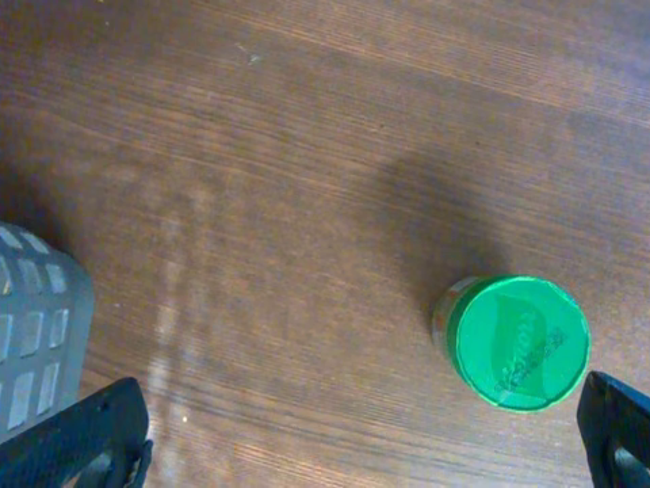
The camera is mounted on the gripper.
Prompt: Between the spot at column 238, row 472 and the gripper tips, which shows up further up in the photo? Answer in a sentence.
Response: The gripper tips are further up in the photo.

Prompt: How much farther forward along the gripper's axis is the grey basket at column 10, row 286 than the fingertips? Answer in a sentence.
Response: The gripper's remaining advance to be level with the grey basket is 10.9 centimetres.

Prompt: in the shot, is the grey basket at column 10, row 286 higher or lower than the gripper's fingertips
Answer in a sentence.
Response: The grey basket at column 10, row 286 is higher in the shot.

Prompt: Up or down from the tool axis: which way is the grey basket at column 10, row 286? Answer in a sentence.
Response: For pointing at the grey basket at column 10, row 286, the required vertical shift in gripper coordinates is down.

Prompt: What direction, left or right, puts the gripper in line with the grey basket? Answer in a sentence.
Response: Horizontally, the grey basket is offset from the gripper to the left.

